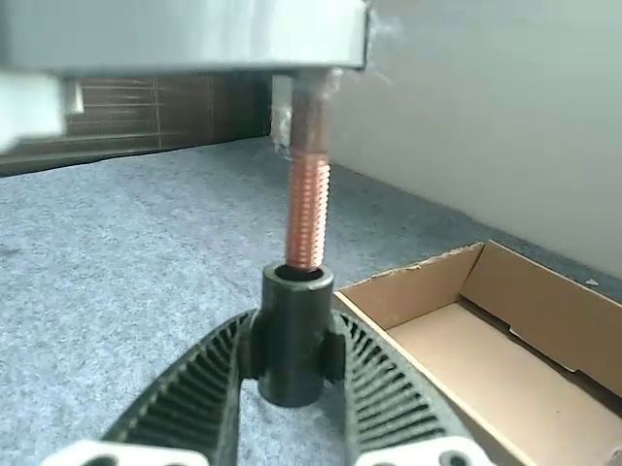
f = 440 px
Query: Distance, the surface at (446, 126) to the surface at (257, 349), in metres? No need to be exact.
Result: 0.46 m.
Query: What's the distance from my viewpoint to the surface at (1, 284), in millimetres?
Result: 343 mm.
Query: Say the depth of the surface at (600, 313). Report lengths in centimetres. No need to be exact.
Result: 29 cm.
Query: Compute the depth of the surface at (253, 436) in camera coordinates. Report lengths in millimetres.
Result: 237 mm.
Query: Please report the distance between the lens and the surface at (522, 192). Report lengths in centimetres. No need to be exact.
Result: 47 cm.
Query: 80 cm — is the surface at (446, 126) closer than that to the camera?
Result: Yes.
